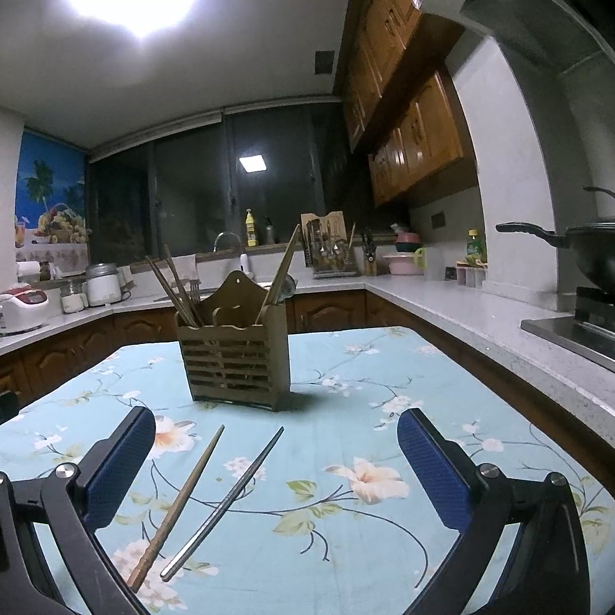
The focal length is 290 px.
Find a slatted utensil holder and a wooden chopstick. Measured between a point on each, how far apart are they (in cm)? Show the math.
Slatted utensil holder: at (230, 364), depth: about 38.7 cm
Wooden chopstick: at (148, 558), depth: about 14.7 cm
Difference in the image plane: about 12.3 cm
Depth difference = 38.7 - 14.7 = 24.0 cm
Distance = sqrt(difference in the image plane^2 + depth difference^2) = sqrt(12.3^2 + 24.0^2) = 27.0 cm
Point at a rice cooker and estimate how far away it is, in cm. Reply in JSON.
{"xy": [103, 289], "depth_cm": 176.7}
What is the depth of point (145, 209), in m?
2.118
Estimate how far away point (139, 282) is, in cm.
206.1
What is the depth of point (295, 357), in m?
0.569
